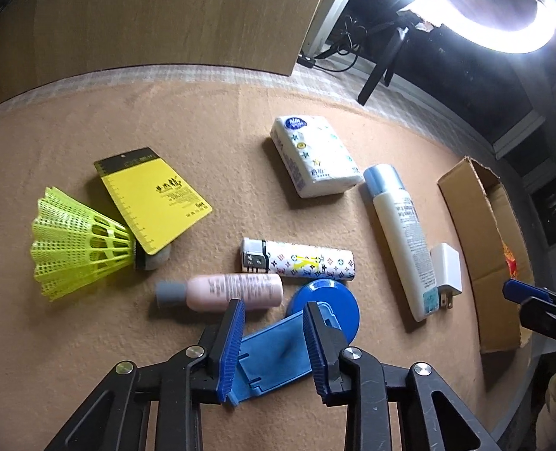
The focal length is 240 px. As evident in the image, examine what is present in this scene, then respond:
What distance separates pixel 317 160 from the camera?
0.17 meters

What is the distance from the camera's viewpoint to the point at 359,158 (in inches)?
9.18

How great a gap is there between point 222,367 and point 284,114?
22.6 centimetres

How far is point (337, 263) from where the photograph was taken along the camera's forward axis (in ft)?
0.52

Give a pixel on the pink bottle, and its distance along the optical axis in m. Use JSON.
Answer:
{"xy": [229, 292], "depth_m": 0.120}

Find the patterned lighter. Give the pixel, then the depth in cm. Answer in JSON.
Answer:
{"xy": [298, 261], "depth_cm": 14.9}

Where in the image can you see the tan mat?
(78,348)

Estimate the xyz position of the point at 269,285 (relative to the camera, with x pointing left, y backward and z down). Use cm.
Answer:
(0.5, -12.8, 3.3)

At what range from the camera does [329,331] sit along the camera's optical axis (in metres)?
0.09

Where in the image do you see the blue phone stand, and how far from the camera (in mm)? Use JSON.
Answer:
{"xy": [272, 358], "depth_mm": 117}

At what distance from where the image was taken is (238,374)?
0.11 metres

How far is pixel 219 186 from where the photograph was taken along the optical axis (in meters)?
0.17

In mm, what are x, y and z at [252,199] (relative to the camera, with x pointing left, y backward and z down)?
(19, -170, -19)

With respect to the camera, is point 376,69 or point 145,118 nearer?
point 145,118

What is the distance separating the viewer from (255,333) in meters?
0.12

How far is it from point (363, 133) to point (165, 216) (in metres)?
0.24

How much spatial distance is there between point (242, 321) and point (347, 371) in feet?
0.19

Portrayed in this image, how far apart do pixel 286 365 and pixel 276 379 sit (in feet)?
0.04

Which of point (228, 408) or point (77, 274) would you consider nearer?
point (77, 274)

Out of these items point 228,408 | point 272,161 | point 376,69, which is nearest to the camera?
point 228,408

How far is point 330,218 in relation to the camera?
18.5 centimetres
